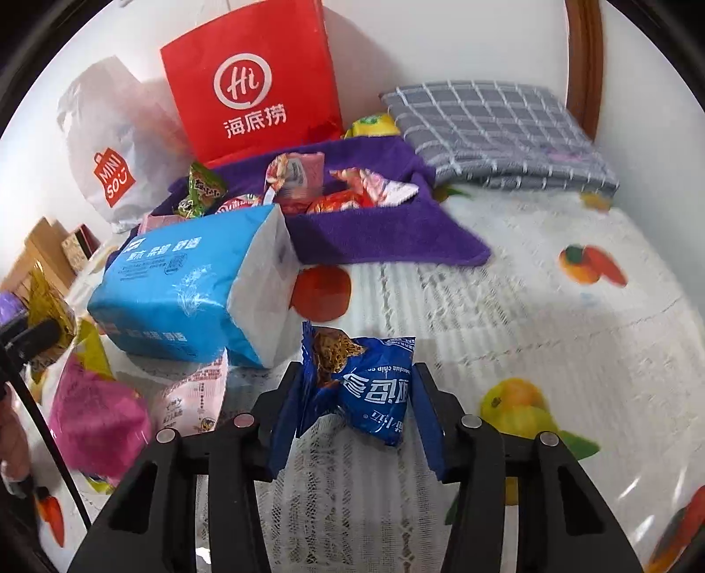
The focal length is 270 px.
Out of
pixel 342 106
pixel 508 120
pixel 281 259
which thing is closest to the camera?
pixel 281 259

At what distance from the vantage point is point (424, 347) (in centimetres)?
14.3

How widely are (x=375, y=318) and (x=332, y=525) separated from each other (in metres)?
0.115

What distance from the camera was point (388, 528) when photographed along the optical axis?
8.2 centimetres

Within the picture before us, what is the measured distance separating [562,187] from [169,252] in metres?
0.404

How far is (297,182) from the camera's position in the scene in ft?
0.677

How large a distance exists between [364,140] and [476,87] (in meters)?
0.224

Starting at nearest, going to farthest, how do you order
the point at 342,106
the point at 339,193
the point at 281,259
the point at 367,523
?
1. the point at 367,523
2. the point at 281,259
3. the point at 339,193
4. the point at 342,106

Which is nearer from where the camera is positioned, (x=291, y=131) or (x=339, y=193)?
(x=339, y=193)

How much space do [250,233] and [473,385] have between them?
0.141 metres

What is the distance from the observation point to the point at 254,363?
141 mm

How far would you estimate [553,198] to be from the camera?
239 millimetres

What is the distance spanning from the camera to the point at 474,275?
0.173m

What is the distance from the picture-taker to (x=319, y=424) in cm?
12.1

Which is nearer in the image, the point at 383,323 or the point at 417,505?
the point at 417,505

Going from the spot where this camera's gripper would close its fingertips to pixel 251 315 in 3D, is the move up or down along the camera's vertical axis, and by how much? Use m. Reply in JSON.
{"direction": "up", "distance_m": 0.029}

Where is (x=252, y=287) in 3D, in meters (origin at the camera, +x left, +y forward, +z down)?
(0.053, 0.130, -0.007)

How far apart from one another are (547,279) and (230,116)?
41.4cm

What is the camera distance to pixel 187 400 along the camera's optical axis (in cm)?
11.2

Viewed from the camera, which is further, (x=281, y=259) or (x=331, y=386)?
(x=281, y=259)

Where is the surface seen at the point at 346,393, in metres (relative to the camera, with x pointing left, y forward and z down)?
(0.005, 0.105, 0.038)

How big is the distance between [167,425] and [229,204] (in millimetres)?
229

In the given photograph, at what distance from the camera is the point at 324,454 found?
0.110 metres

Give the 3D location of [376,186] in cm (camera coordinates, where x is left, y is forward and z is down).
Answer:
(-1.6, 22.9, -10.2)

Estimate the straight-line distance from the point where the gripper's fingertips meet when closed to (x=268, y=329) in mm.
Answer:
57

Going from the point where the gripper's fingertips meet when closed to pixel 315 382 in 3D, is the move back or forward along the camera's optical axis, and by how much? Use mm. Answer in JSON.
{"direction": "back", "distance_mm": 21}

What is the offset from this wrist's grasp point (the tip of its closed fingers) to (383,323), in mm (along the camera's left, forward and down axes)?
(-14, 28, -23)
